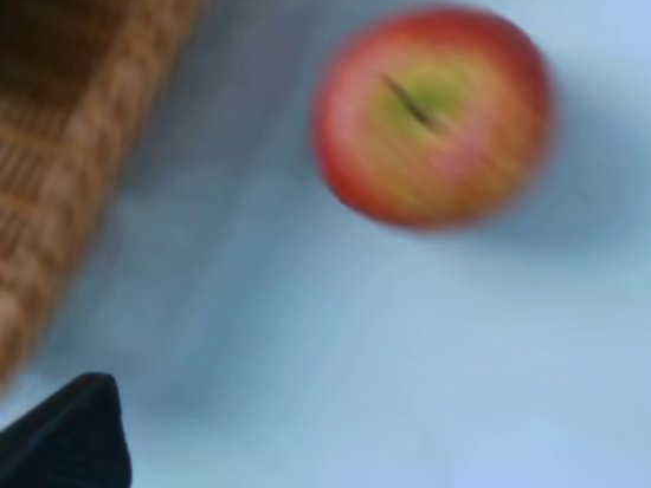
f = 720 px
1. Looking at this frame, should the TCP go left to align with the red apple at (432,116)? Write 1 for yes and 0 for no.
0
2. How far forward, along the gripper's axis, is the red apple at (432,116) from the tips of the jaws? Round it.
I'd say 12 centimetres.
